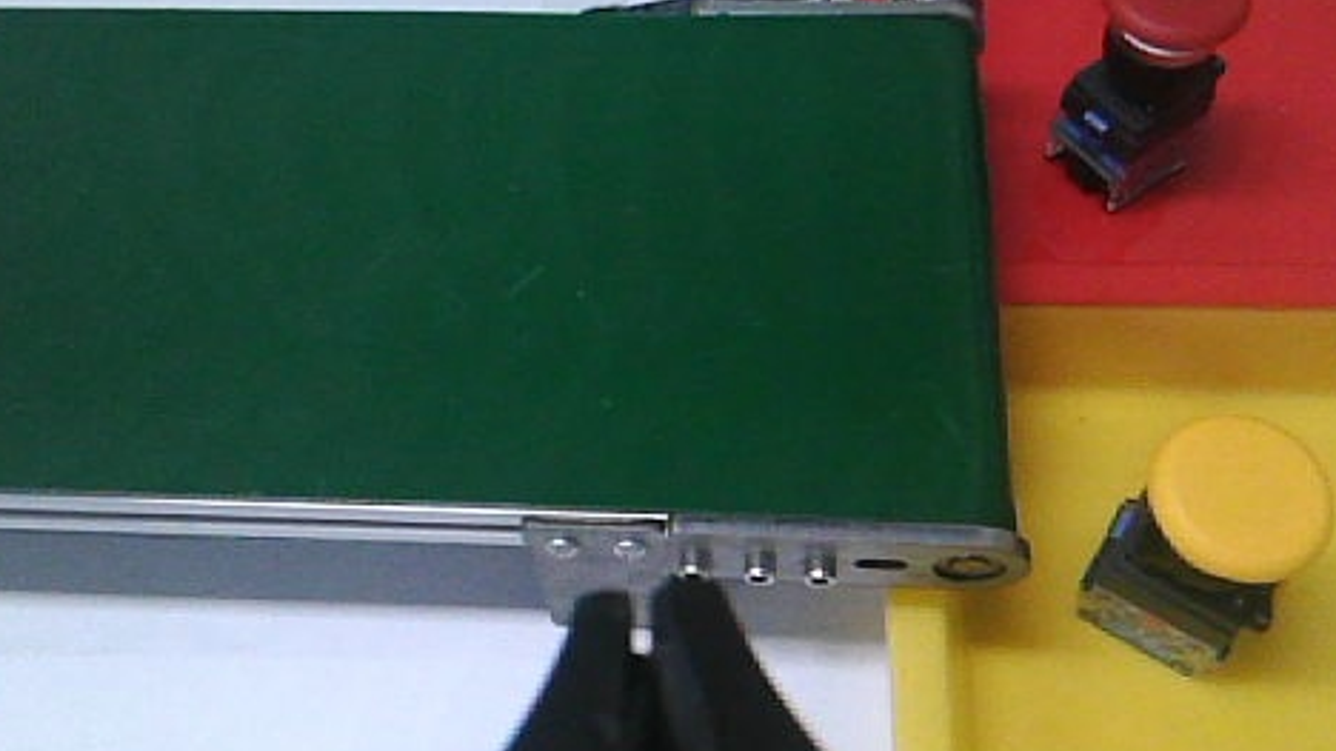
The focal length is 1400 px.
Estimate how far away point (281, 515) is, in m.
0.32
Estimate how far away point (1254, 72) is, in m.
0.46
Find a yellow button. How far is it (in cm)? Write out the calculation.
Location: (1237, 492)
Edge pixels: (1149, 499), (1328, 499)
Size in pixels = 1328 − 1149 = 179 px
Real size ≈ 3.7 cm
Distance from the camera = focal length × real size ÷ size in pixels = 1400 × 3.7 ÷ 179 = 28.9 cm
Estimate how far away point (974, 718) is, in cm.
35.7
